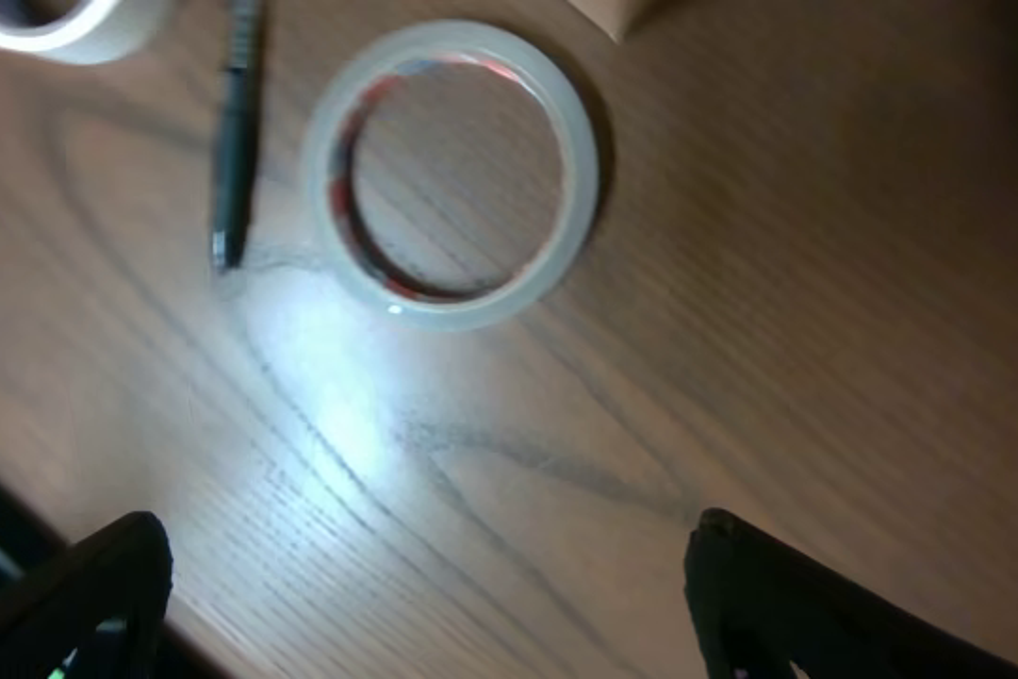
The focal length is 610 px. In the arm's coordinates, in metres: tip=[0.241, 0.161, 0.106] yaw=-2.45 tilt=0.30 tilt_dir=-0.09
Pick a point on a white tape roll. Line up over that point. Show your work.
White tape roll: at (434, 44)
Spot straight below the gripper: (500, 364)
Error right in the image ≈ -0.023 m
Error up in the image ≈ 0.104 m
Image right, in the arm's axes = (cos(yaw), sin(yaw)) = (cos(-2.45), sin(-2.45)) = (-0.770, -0.638)
Image up, in the arm's axes = (-sin(yaw), cos(yaw)) = (0.638, -0.770)
Move = error right × image right + error up × image up = -0.023 × (-0.770, -0.638) + 0.104 × (0.638, -0.770) = (0.084, -0.065) m
Goal = tip + move = (0.241, 0.161) + (0.084, -0.065) = (0.325, 0.096) m
Length of the move = √(0.084² + (-0.065)²) = 0.106 m
Lined up before moving (within 0.02 m)? 0.106 ≥ 0.02, so no
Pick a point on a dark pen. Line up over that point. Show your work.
Dark pen: at (236, 115)
Spot straight below the gripper: (500, 364)
Error right in the image ≈ -0.092 m
Error up in the image ≈ 0.084 m
Image right, in the arm's axes = (cos(yaw), sin(yaw)) = (cos(-2.45), sin(-2.45)) = (-0.770, -0.638)
Image up, in the arm's axes = (-sin(yaw), cos(yaw)) = (0.638, -0.770)
Move = error right × image right + error up × image up = -0.092 × (-0.770, -0.638) + 0.084 × (0.638, -0.770) = (0.124, -0.006) m
Goal = tip + move = (0.241, 0.161) + (0.124, -0.006) = (0.365, 0.155) m
Length of the move = √(0.124² + (-0.006)²) = 0.124 m
Lined up before moving (within 0.02 m)? 0.124 ≥ 0.02, so no
